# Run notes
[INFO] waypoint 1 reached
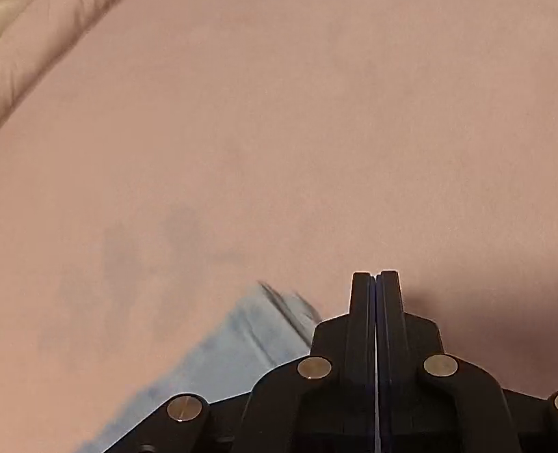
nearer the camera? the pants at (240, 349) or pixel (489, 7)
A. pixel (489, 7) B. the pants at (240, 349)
B.
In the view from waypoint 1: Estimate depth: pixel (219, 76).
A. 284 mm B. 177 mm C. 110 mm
A.
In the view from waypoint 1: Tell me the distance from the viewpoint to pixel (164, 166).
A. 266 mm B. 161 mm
A.
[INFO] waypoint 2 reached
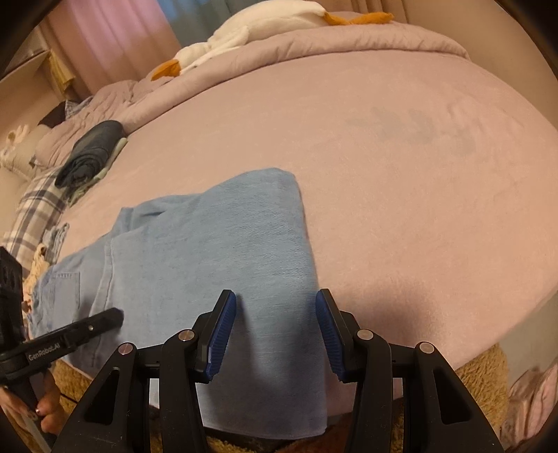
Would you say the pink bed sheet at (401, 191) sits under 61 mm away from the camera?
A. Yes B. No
B.
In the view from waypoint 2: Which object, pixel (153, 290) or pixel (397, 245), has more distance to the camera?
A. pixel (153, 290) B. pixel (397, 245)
A.
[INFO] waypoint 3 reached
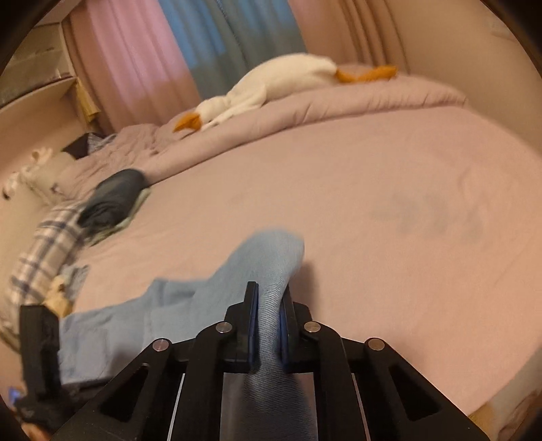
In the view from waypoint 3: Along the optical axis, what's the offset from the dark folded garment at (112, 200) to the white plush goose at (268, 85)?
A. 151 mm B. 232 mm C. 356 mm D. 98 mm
A.
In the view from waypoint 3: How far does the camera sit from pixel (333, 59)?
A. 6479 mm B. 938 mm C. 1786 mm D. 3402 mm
B.
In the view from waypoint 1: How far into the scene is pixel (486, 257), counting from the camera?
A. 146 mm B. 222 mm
A.
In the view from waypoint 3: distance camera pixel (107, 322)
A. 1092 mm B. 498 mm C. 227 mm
C.
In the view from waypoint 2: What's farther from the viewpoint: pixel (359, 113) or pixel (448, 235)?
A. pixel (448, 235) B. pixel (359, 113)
B.
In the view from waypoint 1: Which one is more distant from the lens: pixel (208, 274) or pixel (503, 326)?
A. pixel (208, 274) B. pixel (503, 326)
A.
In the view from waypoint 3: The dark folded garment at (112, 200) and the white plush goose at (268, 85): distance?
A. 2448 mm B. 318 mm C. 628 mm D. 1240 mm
C.
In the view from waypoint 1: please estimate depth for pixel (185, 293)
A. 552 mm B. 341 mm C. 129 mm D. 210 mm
D.
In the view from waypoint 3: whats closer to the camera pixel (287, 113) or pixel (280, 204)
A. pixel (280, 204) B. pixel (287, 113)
A.
